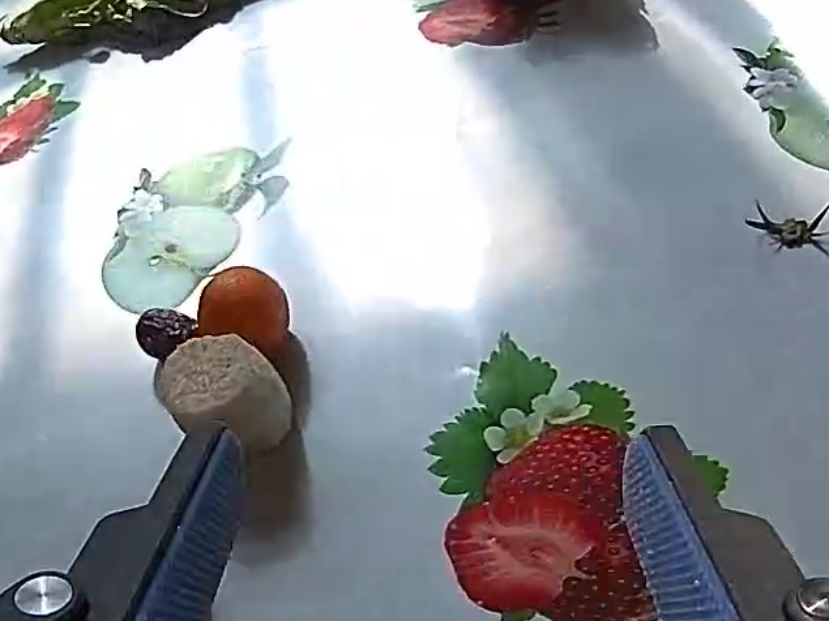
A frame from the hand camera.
depth of the beige chunk at pixel x=213, y=378
A rough figure will do.
22 centimetres
So how far away from us is the orange at pixel x=242, y=303 in this picture? A rough figure will do.
24 centimetres
For a 9 centimetres opening, is the beige chunk at pixel x=213, y=378 narrow enough? (Y/N)
Y
